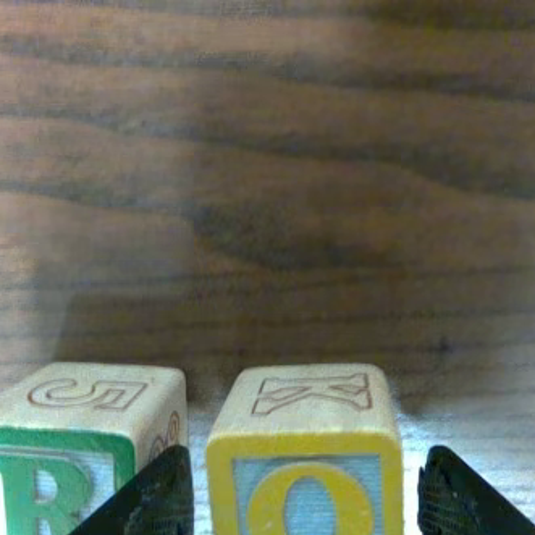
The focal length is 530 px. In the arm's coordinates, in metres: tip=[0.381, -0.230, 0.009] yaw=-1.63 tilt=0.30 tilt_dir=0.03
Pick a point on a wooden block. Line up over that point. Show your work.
Wooden block: at (306, 442)
Spot straight below the gripper: (296, 477)
Offset right in the image ≈ 0.001 m
Offset up in the image ≈ 0.014 m
Image right, in the arm's axes = (cos(yaw), sin(yaw)) = (cos(-1.63), sin(-1.63)) = (-0.059, -0.998)
Image up, in the arm's axes = (-sin(yaw), cos(yaw)) = (0.998, -0.059)
Move = offset right * image right + offset up * image up = 0.001 * (-0.059, -0.998) + 0.014 * (0.998, -0.059) = (0.014, -0.002) m
Target = tip + move = (0.381, -0.230) + (0.014, -0.002) = (0.395, -0.232) m
Distance to move = sqrt(0.014^2 + (-0.002)^2) = 0.014 m
Lined up before moving (within 0.02 m)? 0.014 < 0.02, so yes
